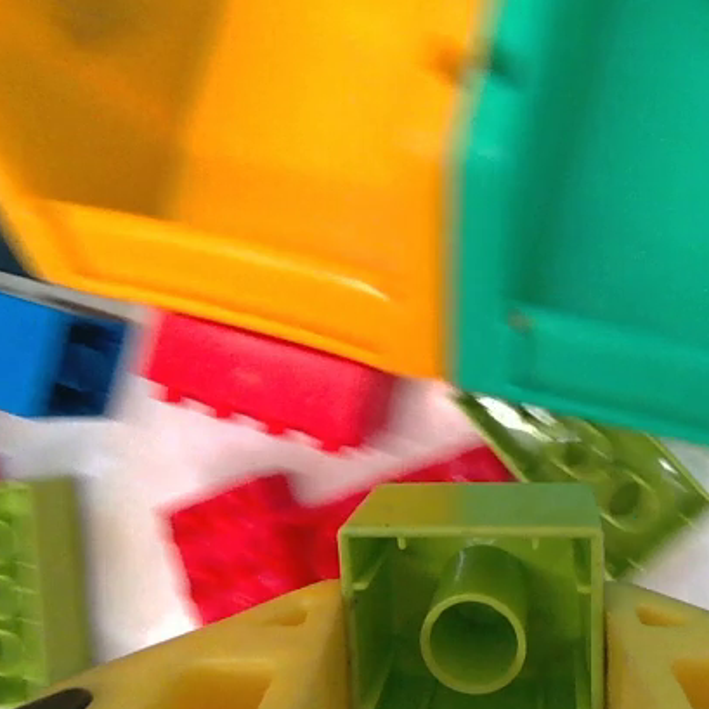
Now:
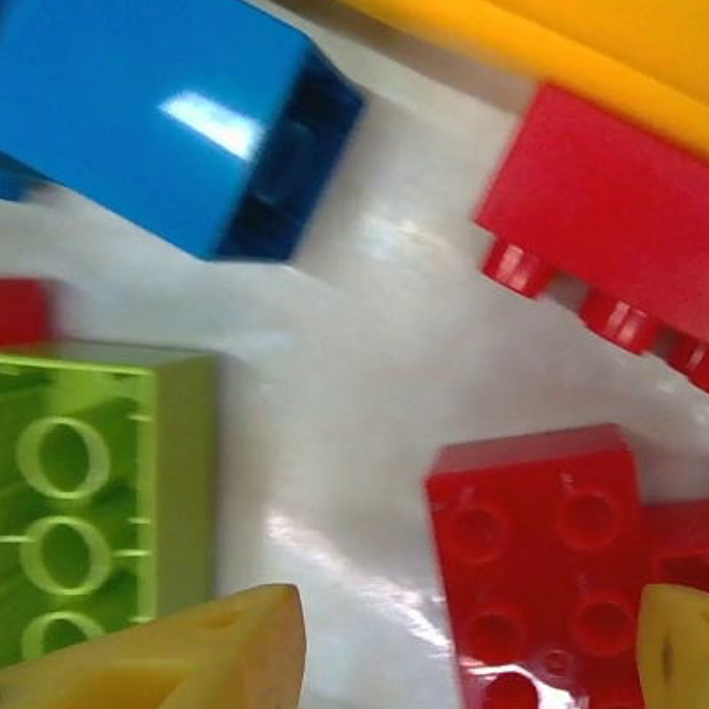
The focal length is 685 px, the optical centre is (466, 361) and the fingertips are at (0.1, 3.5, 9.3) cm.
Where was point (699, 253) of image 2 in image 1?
[231, 369]
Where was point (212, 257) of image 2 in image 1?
[52, 420]
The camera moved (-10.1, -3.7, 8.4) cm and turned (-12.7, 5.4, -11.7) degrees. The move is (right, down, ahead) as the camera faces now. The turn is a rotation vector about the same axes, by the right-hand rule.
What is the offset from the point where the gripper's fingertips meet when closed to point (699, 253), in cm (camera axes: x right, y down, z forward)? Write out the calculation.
Match in image 1: (231, 369)
Lens distortion: small
Corrected for the turn = (231, 369) rotated by (12.7, -5.4, 11.7) degrees = (167, 154)
Parallax in x = 167 - 699 = -532 px
Pixels from centre = 167 - 466 = -299 px
Depth = (focal length · move right - pixels from centre · move ahead) / parallax = (685 · (-10.1) - (-299) · 8.4) / (-532) = (-6918.5 - (-2511.6)) / (-532) = -4406.9 / (-532) = 8.3 cm
Right of the camera = (x - centre x) · depth / focal length = (699 - 466) · 8.3 / 685 = 2.8 cm
Down from the camera = (y - centre y) · depth / focal length = (253 - 361) · 8.3 / 685 = -1.3 cm
Offset = (right, down, depth) - fingertips = (2.8, -1.3, 8.3) - (0.1, 3.5, 9.3) = (2.7, -4.8, -1.0) cm
Between the fingers? no
